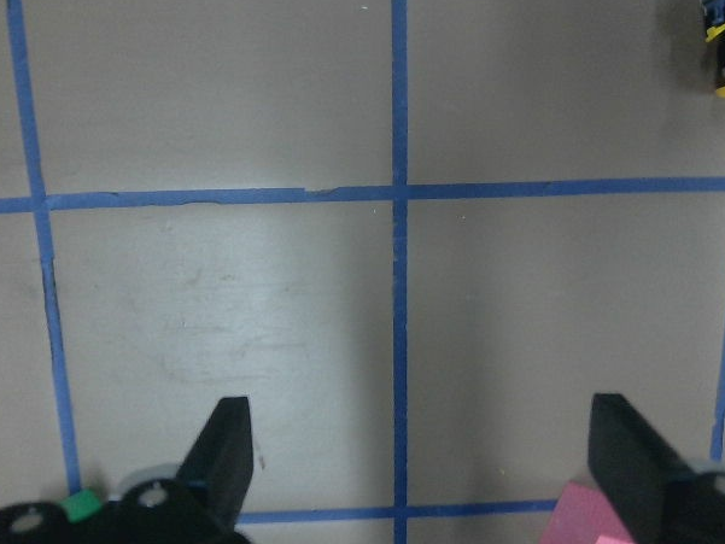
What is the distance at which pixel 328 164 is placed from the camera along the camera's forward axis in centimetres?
37.5

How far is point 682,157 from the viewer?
1.234 ft

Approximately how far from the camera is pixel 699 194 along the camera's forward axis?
0.381m

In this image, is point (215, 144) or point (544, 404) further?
point (544, 404)

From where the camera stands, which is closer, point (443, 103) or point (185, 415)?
point (443, 103)

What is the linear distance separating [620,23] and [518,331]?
21.4 centimetres

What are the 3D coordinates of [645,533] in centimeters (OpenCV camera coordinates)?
(5.6, 5.2, 10.9)

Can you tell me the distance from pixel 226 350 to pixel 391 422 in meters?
0.130

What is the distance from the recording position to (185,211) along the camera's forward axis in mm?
380

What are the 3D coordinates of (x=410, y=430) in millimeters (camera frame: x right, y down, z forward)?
(36, 116, 414)

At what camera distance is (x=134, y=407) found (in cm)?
40.8

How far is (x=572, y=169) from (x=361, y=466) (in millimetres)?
260

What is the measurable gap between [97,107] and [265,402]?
0.227m

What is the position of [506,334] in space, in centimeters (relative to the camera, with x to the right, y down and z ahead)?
(10.2, 4.5, 40.0)

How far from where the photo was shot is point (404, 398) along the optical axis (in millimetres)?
409

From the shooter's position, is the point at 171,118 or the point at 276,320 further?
the point at 276,320

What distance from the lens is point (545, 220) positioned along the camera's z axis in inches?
15.11

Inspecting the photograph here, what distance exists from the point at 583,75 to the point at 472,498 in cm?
31.3

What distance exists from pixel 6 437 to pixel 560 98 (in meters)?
0.453

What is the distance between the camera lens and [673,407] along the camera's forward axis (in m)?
0.413

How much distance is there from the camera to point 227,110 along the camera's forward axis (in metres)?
0.367
